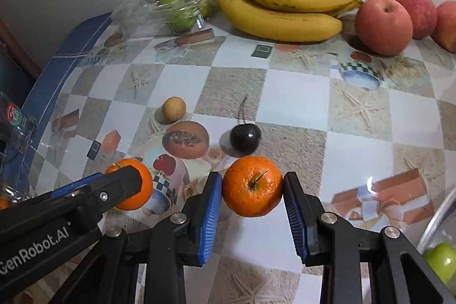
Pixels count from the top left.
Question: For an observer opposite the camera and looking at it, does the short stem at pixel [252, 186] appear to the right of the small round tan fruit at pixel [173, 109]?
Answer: No.

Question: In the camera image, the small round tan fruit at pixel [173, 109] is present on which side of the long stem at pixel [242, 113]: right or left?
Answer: Left.

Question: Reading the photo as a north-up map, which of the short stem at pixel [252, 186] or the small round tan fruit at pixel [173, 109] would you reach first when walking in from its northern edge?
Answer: The small round tan fruit.

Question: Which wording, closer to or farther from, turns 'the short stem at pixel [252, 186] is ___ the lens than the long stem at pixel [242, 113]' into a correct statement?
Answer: Closer to.

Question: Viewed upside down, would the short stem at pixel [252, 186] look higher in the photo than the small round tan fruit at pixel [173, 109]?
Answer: Yes.

